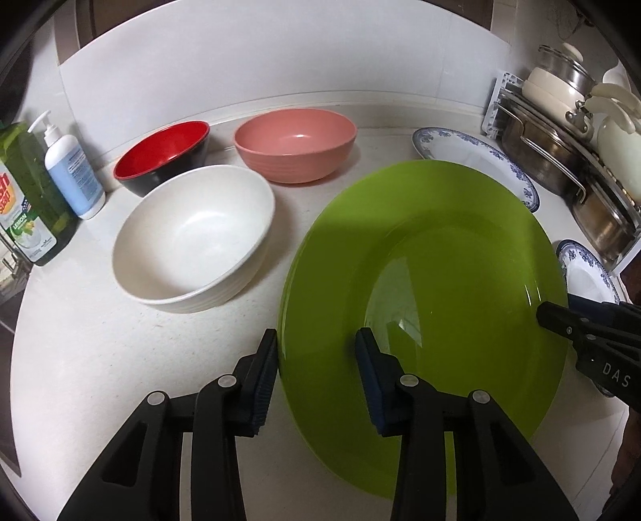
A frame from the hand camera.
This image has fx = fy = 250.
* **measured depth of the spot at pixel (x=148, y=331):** 15 cm.
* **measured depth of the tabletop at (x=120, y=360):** 14 cm.
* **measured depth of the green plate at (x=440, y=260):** 14 cm.
